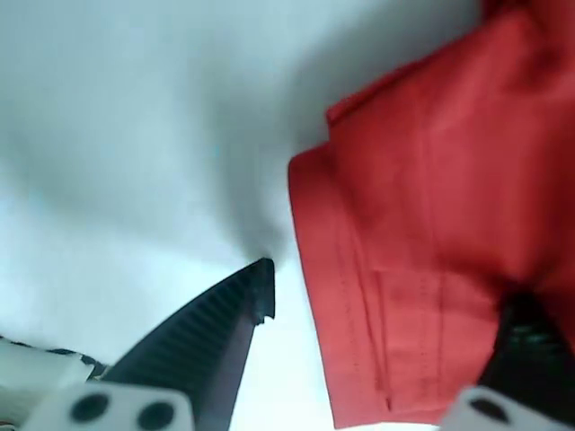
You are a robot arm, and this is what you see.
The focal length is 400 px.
Q1. Along the viewing direction, how far away is point (382, 151)?
A1. Maybe 8.9 centimetres.

Q2. Which has the larger depth value, point (411, 114) or point (478, 356)?
A2. Point (478, 356) is more distant.

Q3. distance from camera to point (365, 103)?
A3. Its depth is about 8.4 centimetres.

Q4. What's the distance from my viewpoint to point (357, 59)?
A4. Maybe 7.8 centimetres.

Q5. Please tell me the depth of point (67, 162) as seen from the camera.
A5. I'd say 10.5 centimetres.

Q6. Range to point (411, 373)?
A6. About 12.3 centimetres.

